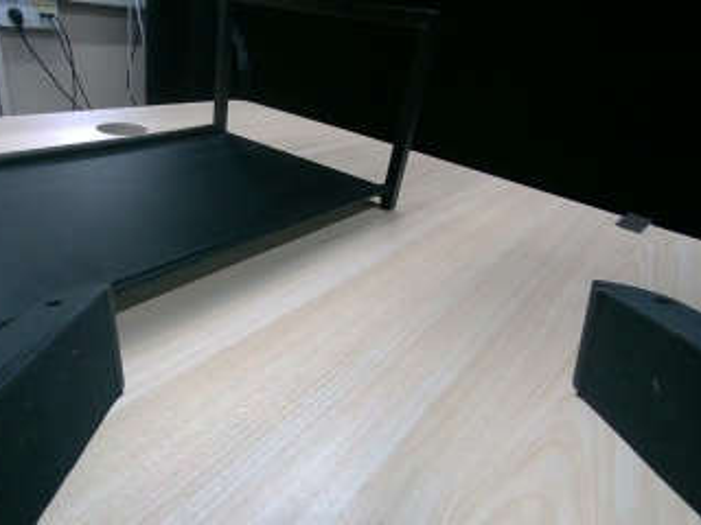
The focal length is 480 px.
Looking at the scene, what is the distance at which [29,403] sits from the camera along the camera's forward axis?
60 mm

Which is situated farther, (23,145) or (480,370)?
(23,145)

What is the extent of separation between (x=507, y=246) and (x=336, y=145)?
0.818 feet

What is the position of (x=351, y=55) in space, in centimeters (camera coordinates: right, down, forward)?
(0.1, -50.3, 116.0)

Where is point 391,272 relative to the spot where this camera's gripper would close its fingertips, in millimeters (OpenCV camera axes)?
(24, -2, 179)

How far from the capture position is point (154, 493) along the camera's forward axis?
138 mm

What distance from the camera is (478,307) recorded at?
0.901 feet

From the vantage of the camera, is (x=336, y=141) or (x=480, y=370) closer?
(x=480, y=370)

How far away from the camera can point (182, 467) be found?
0.148 metres

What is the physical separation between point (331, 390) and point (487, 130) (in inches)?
36.96

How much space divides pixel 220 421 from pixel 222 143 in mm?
322

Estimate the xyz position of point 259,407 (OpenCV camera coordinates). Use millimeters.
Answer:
(-35, 55, 178)

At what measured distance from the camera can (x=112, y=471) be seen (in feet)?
0.464

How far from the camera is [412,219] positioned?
378 millimetres

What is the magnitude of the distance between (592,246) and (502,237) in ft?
0.245

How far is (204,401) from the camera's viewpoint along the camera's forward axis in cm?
17.4

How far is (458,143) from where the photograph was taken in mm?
1069

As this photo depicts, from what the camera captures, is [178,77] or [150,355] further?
[178,77]

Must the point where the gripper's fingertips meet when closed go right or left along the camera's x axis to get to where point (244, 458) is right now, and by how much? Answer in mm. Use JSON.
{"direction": "left", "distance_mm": 35}

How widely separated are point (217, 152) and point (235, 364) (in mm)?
261

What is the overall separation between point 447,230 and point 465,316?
0.118 metres

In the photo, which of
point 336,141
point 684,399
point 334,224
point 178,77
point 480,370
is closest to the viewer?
point 684,399

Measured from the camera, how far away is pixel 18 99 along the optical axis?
54.24 inches

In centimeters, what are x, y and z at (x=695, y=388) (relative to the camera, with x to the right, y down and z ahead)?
(5.5, 2.0, 8.1)

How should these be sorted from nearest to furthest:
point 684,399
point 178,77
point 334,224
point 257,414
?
point 684,399 < point 257,414 < point 334,224 < point 178,77

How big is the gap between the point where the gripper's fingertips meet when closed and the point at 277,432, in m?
0.081

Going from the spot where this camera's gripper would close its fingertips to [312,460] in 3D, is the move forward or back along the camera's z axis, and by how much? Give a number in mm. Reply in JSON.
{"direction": "forward", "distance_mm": 48}
